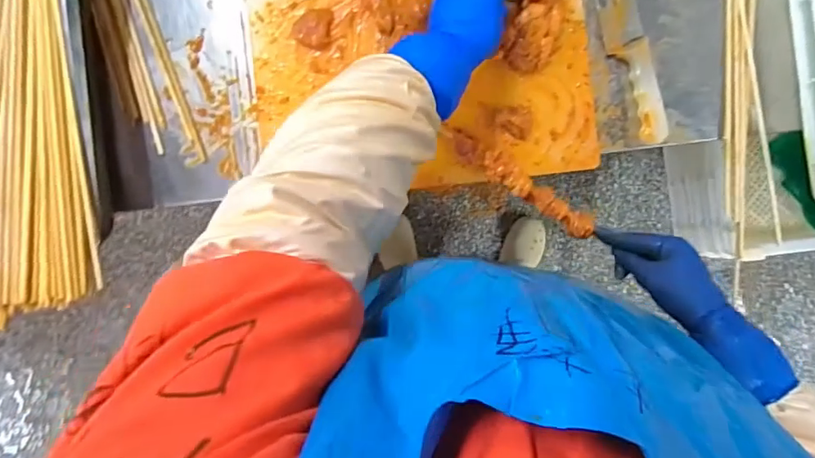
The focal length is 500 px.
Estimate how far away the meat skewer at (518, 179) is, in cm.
54.3
